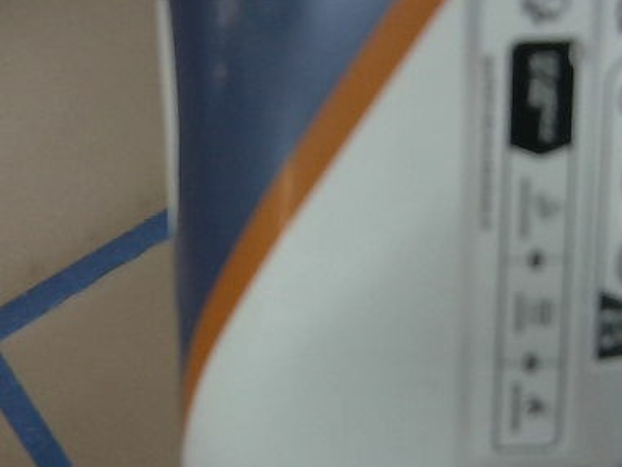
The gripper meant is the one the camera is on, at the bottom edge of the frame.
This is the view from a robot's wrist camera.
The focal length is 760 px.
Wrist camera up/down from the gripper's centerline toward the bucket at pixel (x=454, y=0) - up
